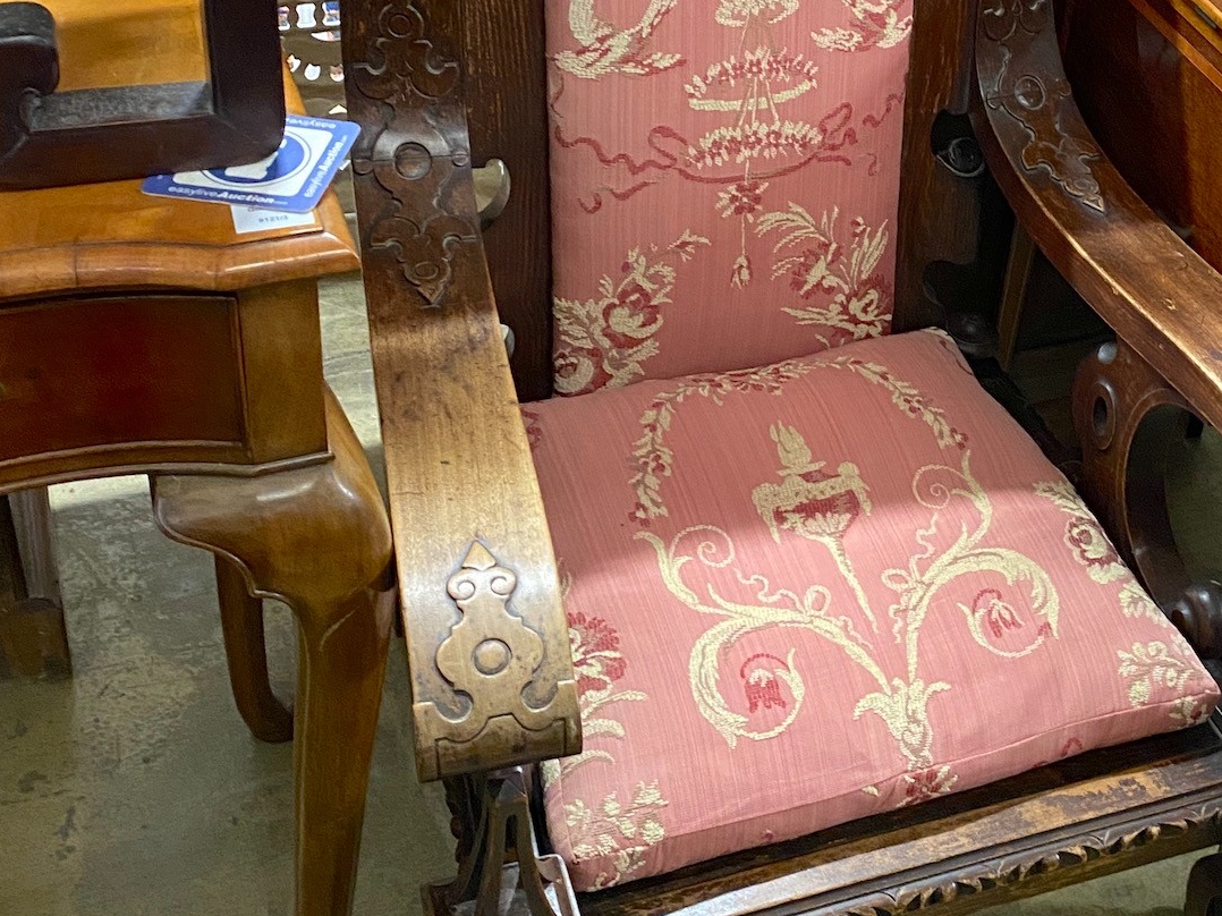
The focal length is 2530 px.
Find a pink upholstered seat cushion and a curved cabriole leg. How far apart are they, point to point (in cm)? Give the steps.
Pink upholstered seat cushion: at (825, 607), depth: about 190.1 cm
Curved cabriole leg: at (330, 718), depth: about 177.2 cm
Difference across the image: about 34.8 cm
Depth difference = 190.1 - 177.2 = 12.9 cm
Total distance = sqrt(difference across the image^2 + depth difference^2) = sqrt(34.8^2 + 12.9^2) = 37.1 cm
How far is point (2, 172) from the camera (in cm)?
161.4
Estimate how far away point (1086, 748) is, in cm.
193.3
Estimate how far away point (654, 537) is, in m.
1.939
